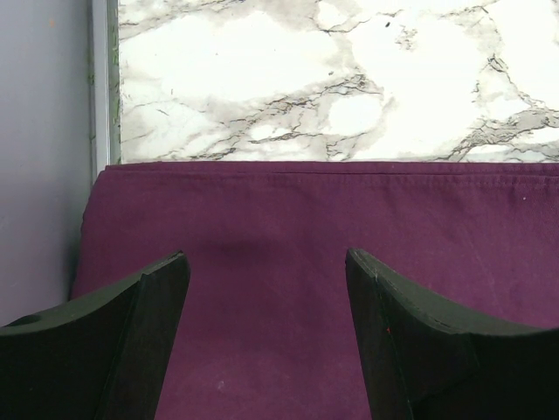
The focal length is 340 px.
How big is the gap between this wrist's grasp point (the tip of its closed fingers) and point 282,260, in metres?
0.08

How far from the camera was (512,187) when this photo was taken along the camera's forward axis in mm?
212

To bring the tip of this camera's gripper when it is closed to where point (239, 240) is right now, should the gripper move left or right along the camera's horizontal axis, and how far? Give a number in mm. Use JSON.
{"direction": "left", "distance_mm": 21}

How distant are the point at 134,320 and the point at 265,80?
7.04 inches

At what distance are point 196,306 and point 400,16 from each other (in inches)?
9.22

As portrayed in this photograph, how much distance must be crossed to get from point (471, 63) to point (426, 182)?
8.4 centimetres

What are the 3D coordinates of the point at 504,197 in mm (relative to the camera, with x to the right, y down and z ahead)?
(139, -11, 213)

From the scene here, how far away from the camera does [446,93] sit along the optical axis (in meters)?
0.22

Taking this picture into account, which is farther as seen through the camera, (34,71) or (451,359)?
(34,71)

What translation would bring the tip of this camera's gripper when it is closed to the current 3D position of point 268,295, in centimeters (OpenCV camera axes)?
(-0.2, 3.4, 7.6)

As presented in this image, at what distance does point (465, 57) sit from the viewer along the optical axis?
22.2cm

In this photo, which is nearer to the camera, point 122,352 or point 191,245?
point 122,352

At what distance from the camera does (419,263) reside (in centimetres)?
22.1

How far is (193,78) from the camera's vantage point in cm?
22.6

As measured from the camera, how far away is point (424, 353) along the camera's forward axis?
2.77 inches

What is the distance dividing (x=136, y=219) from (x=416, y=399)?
201mm

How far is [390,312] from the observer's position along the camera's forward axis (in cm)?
9.1

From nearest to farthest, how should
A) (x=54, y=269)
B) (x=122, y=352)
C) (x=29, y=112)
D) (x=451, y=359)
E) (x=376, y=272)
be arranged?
(x=451, y=359) → (x=122, y=352) → (x=376, y=272) → (x=29, y=112) → (x=54, y=269)

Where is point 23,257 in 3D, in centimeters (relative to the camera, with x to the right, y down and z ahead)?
(-14.9, 2.5, 19.4)

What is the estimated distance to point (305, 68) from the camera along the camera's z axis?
225mm

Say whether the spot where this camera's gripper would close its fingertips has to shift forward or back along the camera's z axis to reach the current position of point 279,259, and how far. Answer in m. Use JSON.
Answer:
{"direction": "forward", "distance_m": 0.076}

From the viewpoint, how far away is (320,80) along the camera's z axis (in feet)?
0.74

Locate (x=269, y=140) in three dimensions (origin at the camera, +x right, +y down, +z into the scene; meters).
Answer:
(-0.009, -0.049, 0.226)

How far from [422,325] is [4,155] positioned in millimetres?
216

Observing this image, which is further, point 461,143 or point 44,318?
point 461,143

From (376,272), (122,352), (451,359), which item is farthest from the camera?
(376,272)

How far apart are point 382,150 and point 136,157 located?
163 mm
